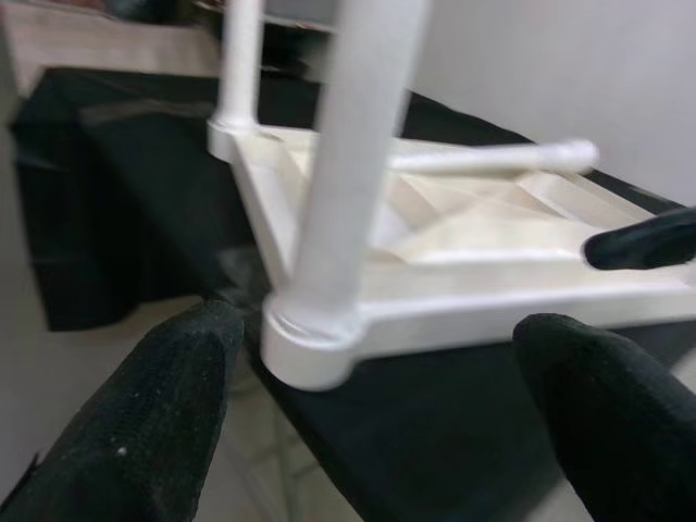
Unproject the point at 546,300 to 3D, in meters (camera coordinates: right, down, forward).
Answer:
(0.137, 0.029, 0.311)

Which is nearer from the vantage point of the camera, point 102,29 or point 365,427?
point 365,427

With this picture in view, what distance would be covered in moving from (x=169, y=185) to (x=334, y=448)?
0.29m

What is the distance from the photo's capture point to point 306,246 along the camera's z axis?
0.676 feet

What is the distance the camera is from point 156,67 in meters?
1.10

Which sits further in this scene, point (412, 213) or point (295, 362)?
point (412, 213)

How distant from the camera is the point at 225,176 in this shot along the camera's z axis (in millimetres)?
432

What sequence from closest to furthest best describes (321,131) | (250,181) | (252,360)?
1. (321,131)
2. (252,360)
3. (250,181)

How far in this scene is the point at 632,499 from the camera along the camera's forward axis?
2.53 inches

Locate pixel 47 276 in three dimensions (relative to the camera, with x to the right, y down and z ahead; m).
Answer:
(-0.558, 0.031, 0.805)

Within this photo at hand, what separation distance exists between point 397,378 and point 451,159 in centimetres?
29.4

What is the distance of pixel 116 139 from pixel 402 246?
336 mm

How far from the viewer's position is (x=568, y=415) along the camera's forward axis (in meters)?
0.08

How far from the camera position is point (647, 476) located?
6.2 centimetres

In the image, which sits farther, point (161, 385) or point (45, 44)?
point (45, 44)

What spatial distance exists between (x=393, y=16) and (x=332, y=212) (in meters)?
0.08

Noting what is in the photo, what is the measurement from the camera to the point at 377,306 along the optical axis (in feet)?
0.85

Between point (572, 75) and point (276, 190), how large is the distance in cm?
69.0

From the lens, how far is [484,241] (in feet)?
1.23

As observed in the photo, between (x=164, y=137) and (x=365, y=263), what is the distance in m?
0.37

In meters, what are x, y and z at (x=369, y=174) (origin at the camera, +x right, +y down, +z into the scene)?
(0.007, -0.036, 0.187)

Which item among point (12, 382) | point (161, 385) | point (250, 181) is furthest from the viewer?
point (12, 382)

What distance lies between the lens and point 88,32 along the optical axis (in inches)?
39.63
